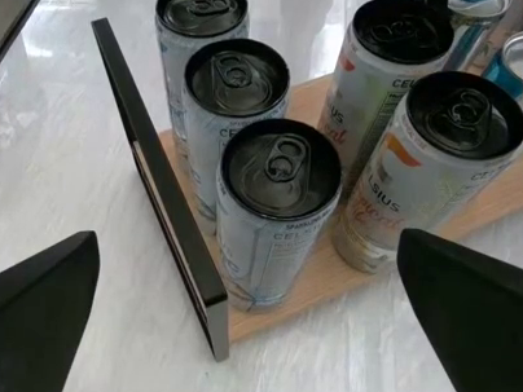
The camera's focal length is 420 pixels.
The black-topped can at (201,4) lies to the gripper's left.
Measured along the approach axis, the fingertips are short of the white canned beverage at (234,96) by 12.0 cm.
For pointing at the white canned beverage at (234,96), the required shift in the wrist image is up.
The approach-axis offset between the TCP and the black-topped can at (201,4) is 17.3 cm.
